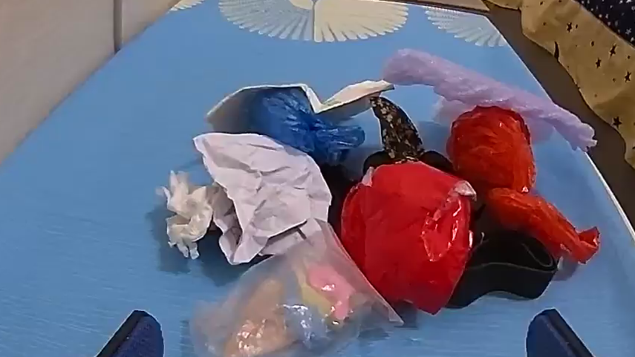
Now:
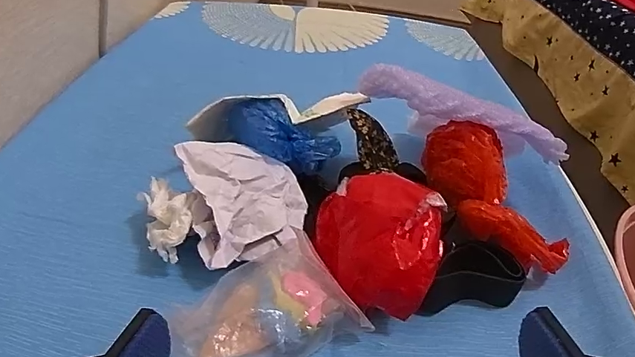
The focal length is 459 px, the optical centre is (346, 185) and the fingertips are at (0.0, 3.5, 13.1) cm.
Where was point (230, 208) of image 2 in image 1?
[252, 200]
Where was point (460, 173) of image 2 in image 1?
[488, 160]
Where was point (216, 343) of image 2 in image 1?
[240, 341]
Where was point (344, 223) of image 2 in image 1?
[371, 215]
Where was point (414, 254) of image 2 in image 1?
[444, 245]
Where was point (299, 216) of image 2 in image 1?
[323, 208]
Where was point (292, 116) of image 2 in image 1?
[314, 105]
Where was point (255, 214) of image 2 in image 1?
[278, 206]
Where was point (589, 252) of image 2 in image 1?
[619, 241]
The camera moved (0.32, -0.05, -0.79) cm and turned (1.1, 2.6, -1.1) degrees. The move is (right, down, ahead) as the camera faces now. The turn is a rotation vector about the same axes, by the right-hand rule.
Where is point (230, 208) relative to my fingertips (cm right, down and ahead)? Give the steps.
Same point in image 1: (252, 200)
Lens distortion: small
With the camera's turn undone = (252, 200) rotated by (-1.1, -2.6, 1.1) degrees = (230, 207)
Shift in y = 207 - 208 = -1 px, too small to triangulate
Estimated depth ≈ 24.8 cm
Right of the camera = (x - centre x) * depth / focal length = (230 - 346) * 24.8 / 459 = -6.3 cm
Down from the camera = (y - centre y) * depth / focal length = (208 - 185) * 24.8 / 459 = 1.2 cm
Offset = (right, down, depth) - fingertips = (-6.3, 1.2, 24.8) - (0.0, 3.5, 13.1) = (-6.3, -2.3, 11.7) cm
Between the fingers? no
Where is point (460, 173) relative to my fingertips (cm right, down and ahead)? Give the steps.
Same point in image 1: (488, 160)
Lens distortion: small
With the camera's turn undone = (488, 160) rotated by (-1.1, -2.6, 1.1) degrees = (466, 172)
Shift in x = 466 - 460 = 6 px, too small to triangulate
Estimated depth ≈ 27.3 cm
Right of the camera = (x - centre x) * depth / focal length = (460 - 346) * 27.3 / 459 = 6.8 cm
Down from the camera = (y - centre y) * depth / focal length = (173 - 185) * 27.3 / 459 = -0.7 cm
Offset = (right, down, depth) - fingertips = (6.8, -0.7, 27.3) - (0.0, 3.5, 13.1) = (6.8, -4.2, 14.2) cm
Between the fingers? no
